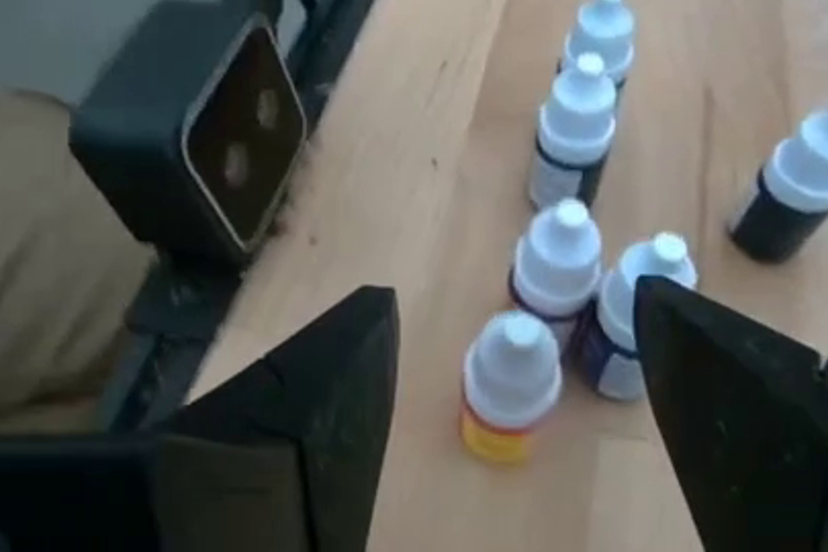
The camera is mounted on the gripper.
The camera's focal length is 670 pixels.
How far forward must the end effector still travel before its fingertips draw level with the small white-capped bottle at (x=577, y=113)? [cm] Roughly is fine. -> 5
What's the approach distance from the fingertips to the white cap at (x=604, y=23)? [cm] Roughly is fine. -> 7
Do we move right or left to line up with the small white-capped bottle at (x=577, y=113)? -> right
